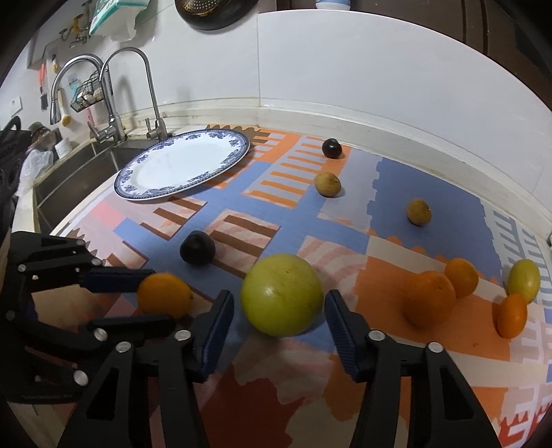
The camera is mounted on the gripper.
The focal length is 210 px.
depth of pixel (206,364) (cm) ... 6.5
depth of pixel (295,331) (cm) ... 10.5
depth of pixel (169,70) (cm) ... 35.5
depth of pixel (392,94) (cm) ... 24.1
depth of pixel (355,155) (cm) ... 28.7
depth of pixel (456,213) (cm) ... 20.3
depth of pixel (361,145) (cm) ... 31.3
